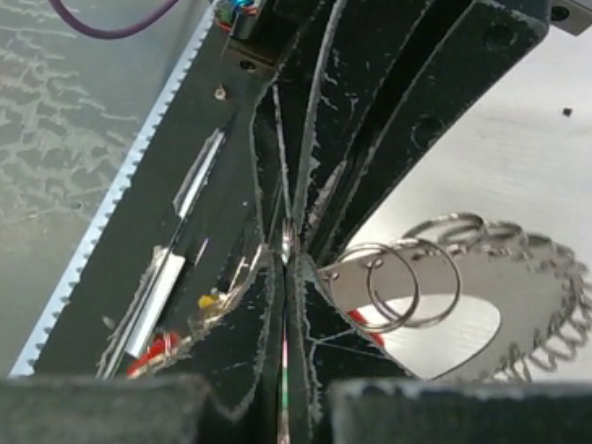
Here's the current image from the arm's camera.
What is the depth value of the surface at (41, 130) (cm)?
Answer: 49.1 cm
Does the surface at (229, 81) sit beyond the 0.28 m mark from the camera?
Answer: yes
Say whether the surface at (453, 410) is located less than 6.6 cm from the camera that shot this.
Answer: yes
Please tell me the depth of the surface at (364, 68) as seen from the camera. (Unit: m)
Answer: 0.163 m
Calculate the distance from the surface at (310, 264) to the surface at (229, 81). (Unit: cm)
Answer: 36.5 cm
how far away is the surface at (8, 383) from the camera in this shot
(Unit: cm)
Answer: 3.5 cm
